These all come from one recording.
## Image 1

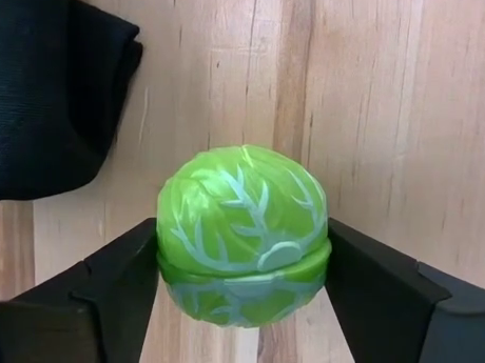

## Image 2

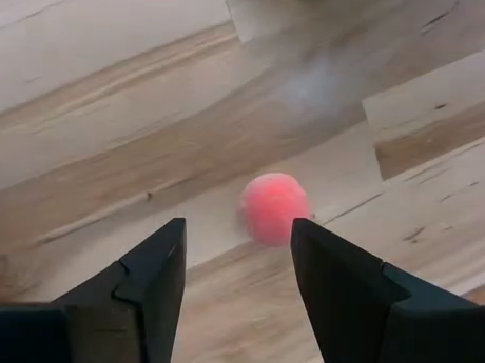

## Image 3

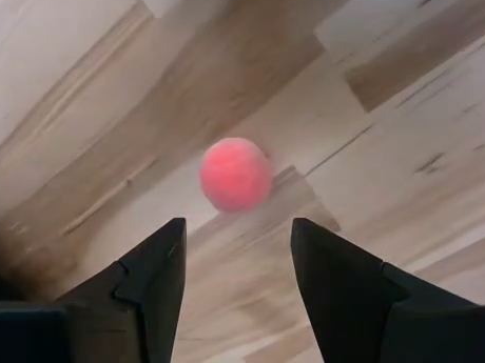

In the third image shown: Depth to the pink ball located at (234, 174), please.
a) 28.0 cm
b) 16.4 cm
b
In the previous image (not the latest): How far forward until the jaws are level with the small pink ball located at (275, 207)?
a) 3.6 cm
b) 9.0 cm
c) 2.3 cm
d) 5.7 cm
d
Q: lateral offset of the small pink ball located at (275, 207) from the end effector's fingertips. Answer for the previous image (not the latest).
Right by 2.0 cm.
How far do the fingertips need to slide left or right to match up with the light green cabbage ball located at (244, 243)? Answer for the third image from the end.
Left by 0.3 cm.
